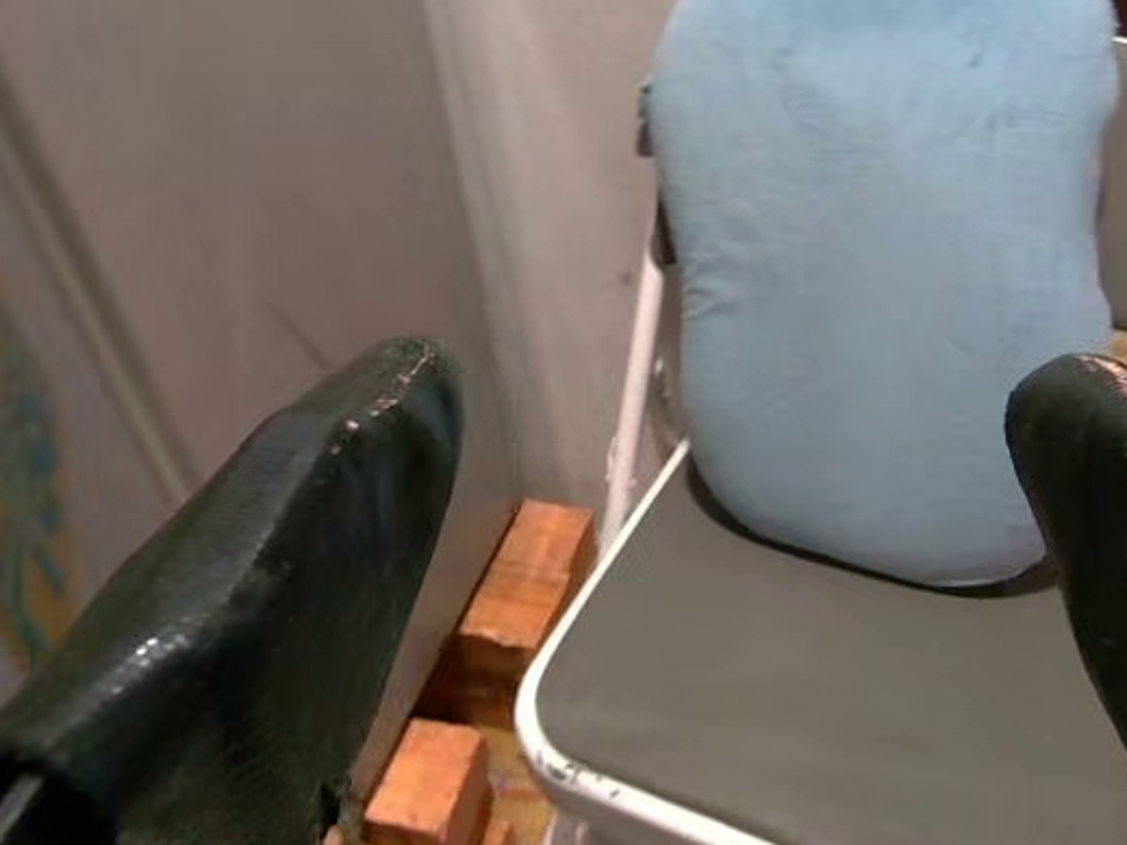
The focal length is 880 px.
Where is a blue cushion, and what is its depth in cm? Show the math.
Pixel: (887, 209)
Opposite edges: (668, 226), (1096, 238)
Apparent size = √((1096 - 668)² + (238 - 226)²) = 428 px
Real size ≈ 26.9 cm
Distance from the camera = focal length × real size / apparent size = 880 × 26.9 / 428 = 55.3 cm
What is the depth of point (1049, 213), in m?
0.53
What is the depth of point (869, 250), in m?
0.55
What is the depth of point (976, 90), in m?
0.52
